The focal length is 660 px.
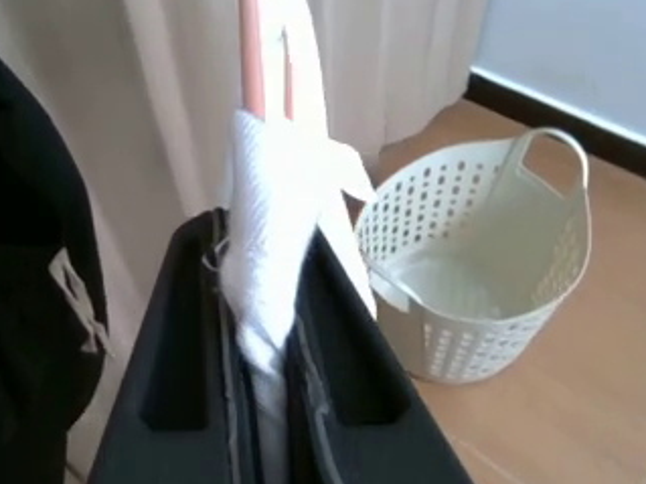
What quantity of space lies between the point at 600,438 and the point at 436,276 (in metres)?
0.42

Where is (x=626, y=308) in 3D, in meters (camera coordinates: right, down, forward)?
(0.580, 0.132, 1.415)

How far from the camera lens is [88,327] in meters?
0.54

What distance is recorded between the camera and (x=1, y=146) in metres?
0.45

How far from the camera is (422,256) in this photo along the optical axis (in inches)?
58.16

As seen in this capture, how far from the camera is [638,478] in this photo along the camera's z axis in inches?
48.10

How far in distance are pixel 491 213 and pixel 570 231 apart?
0.605 feet

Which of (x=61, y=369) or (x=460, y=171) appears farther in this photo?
(x=460, y=171)

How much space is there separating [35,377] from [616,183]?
144.6cm

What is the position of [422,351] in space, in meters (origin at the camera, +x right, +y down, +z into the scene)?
(0.169, 0.195, 1.222)

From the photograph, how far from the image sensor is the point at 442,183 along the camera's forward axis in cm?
134.8

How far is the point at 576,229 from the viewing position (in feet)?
3.98

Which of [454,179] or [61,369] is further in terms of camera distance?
[454,179]

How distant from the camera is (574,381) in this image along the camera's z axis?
133.4cm

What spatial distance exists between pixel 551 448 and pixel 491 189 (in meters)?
0.49

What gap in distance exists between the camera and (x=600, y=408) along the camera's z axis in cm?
130.0

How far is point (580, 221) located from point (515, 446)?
0.42m

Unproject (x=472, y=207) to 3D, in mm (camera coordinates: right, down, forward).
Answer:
(288, -68, 1396)

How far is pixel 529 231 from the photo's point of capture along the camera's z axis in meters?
1.34

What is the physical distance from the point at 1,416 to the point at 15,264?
10.1 cm
